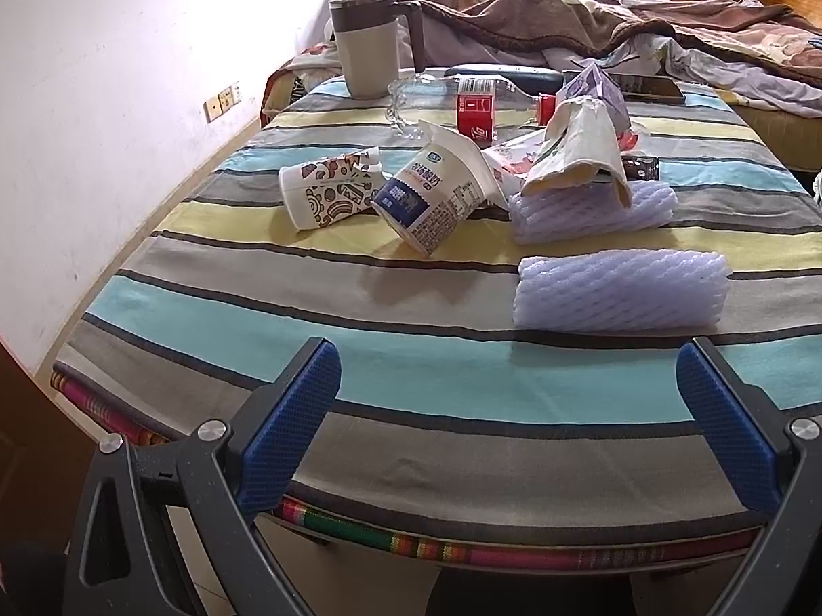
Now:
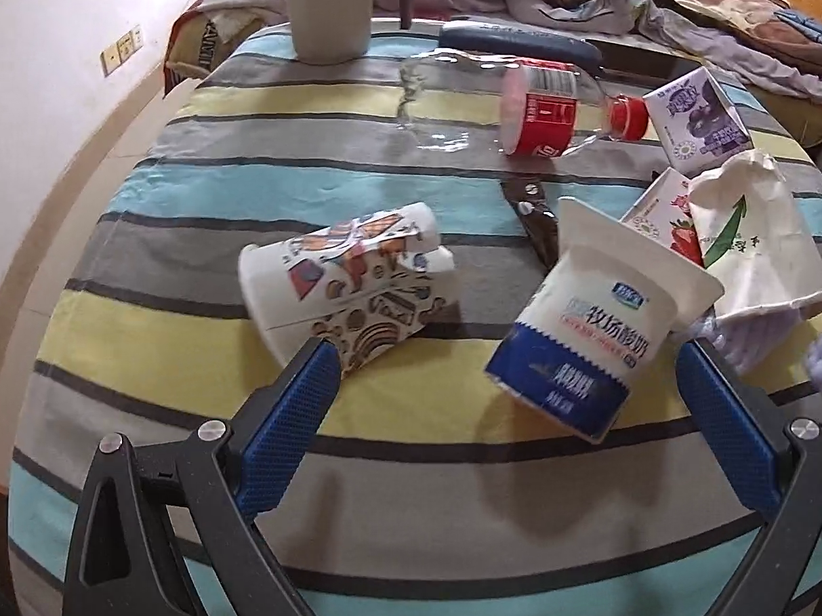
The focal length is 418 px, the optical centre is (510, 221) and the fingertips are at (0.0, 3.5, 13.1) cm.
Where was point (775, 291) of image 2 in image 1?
[556, 167]
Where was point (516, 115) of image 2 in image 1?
[458, 110]
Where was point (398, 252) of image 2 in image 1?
[354, 162]
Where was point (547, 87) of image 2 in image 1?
[472, 89]
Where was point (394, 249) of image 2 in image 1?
[352, 160]
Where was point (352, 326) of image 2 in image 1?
[327, 198]
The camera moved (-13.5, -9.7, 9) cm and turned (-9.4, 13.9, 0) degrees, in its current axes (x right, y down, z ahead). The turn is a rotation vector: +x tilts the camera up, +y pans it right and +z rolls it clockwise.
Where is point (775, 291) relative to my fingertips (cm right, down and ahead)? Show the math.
In image 1: (556, 167)
Lens distortion: too large to triangulate
Estimated depth: about 13.6 cm
Right of the camera: about 10.2 cm
Down from the camera: about 2.7 cm
Offset = (right, down, depth) - fingertips = (10.2, 2.7, 13.6) - (0.0, 3.5, 13.1) = (10.2, -0.8, 0.5) cm
Would the fingertips close on that exact spot? no
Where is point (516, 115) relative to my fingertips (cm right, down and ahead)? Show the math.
In image 1: (458, 110)
Lens distortion: small
Corrected for the turn = (458, 110) rotated by (9.4, -13.9, 0) degrees = (342, 22)
Shift in x = 342 - 516 = -174 px
Pixels from centre = 342 - 510 = -168 px
Depth = (focal length * move right - pixels from centre * move ahead) / shift = (418 * (-13.5) - (-168) * 9) / (-174) = (-5643 - (-1512)) / (-174) = -4131 / (-174) = 23.7 cm
Right of the camera: about 0.3 cm
Down from the camera: about -6.2 cm
Offset = (right, down, depth) - fingertips = (0.3, -6.2, 23.7) - (0.0, 3.5, 13.1) = (0.3, -9.7, 10.6) cm
Would the fingertips close on that exact spot? no
